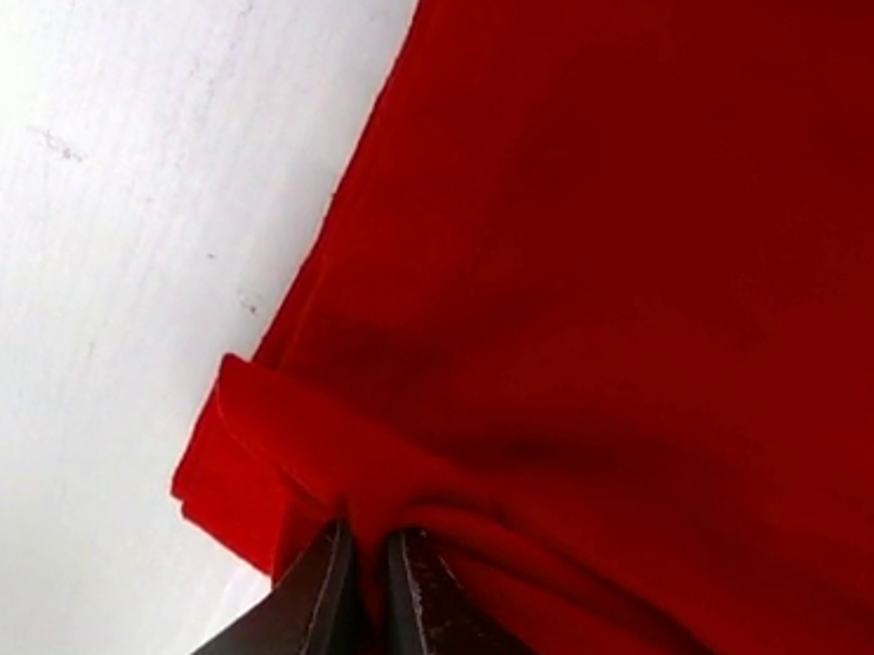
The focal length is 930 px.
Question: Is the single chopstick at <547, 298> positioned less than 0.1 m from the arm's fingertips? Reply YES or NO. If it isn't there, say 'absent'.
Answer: absent

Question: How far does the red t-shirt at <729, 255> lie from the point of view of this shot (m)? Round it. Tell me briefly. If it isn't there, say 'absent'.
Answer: From the lens, the red t-shirt at <729, 255> is about 0.13 m away.

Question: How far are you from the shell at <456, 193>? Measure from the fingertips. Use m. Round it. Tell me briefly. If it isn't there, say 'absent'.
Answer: absent

